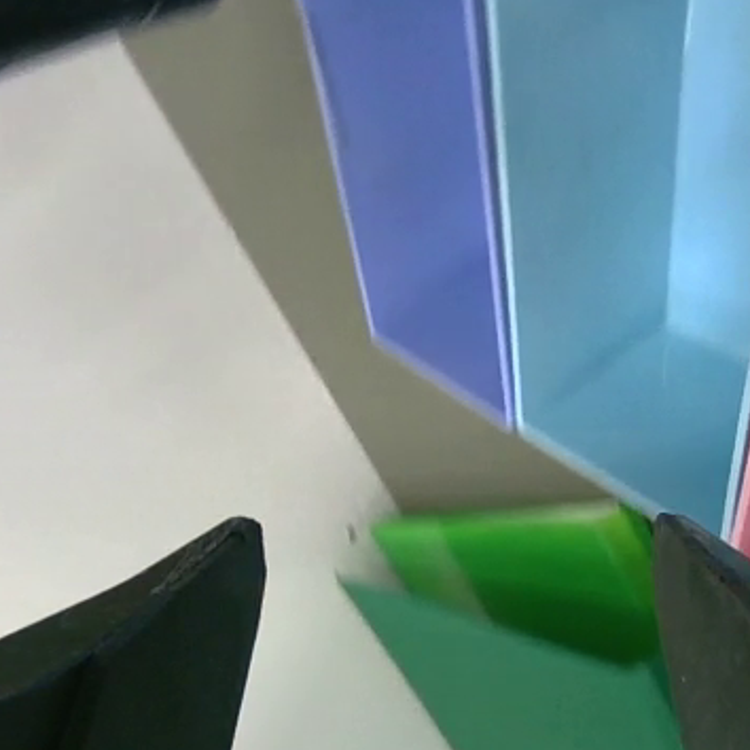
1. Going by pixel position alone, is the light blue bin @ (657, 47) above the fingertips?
yes
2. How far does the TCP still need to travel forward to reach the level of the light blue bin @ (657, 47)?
13.2 cm
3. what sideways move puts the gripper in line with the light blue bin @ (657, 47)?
right by 5.2 cm
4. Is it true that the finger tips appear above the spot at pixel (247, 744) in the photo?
yes
